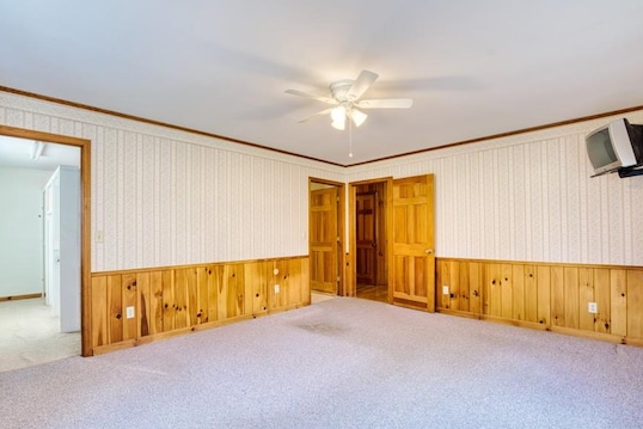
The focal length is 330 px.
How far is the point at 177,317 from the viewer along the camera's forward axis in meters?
3.77

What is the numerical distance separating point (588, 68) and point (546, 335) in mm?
2721

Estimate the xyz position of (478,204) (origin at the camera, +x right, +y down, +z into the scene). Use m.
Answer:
(2.11, -0.12, 4.51)

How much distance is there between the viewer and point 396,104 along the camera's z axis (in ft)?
8.72

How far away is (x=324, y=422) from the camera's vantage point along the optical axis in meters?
1.96

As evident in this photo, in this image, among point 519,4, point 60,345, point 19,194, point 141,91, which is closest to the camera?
point 519,4

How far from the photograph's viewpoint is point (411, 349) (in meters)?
3.20

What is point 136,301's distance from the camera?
3481 mm

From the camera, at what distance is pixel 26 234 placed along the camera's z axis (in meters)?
6.00

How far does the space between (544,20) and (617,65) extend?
1045 millimetres

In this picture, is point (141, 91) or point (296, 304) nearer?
point (141, 91)

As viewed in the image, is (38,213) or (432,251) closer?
(432,251)

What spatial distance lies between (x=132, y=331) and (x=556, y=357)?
4.14 meters

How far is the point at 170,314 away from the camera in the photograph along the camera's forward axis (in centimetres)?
371

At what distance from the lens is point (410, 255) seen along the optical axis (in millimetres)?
5074

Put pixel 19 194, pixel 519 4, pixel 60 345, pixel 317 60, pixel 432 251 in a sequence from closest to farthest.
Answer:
1. pixel 519 4
2. pixel 317 60
3. pixel 60 345
4. pixel 432 251
5. pixel 19 194

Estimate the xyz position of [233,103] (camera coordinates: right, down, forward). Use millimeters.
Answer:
(-830, -1043, 3191)

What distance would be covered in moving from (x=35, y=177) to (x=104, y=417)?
19.3ft

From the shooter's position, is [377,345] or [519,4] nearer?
[519,4]

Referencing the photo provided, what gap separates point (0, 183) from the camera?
5763 mm

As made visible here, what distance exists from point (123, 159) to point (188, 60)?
65.0 inches

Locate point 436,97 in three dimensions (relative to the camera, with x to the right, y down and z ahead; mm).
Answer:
(1045, -1056, 3075)

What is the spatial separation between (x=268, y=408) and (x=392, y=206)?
12.5 ft
